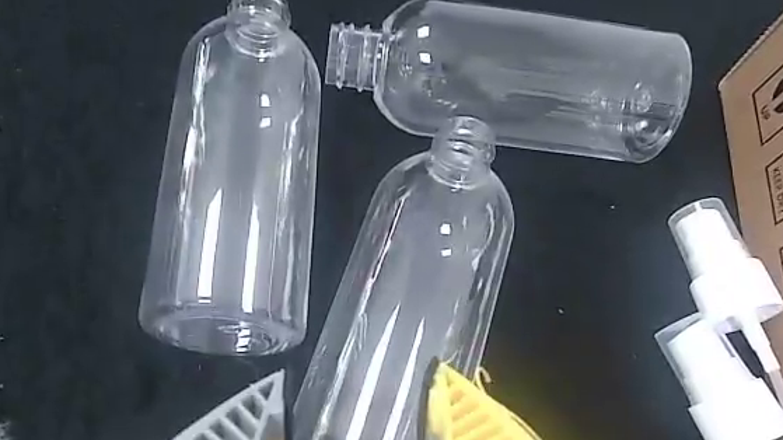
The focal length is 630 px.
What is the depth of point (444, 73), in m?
0.199
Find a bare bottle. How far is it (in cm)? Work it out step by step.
Location: (413, 285)
Opposite edges: (341, 282), (488, 328)
Size in pixels = √((488 - 341)² + (328 - 282)²) = 154 px
Actual size ≈ 4.3 cm
Distance from the camera = focal length × actual size / size in pixels = 630 × 4.3 / 154 = 17.6 cm
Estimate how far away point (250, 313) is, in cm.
15.1
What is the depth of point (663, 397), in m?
0.199
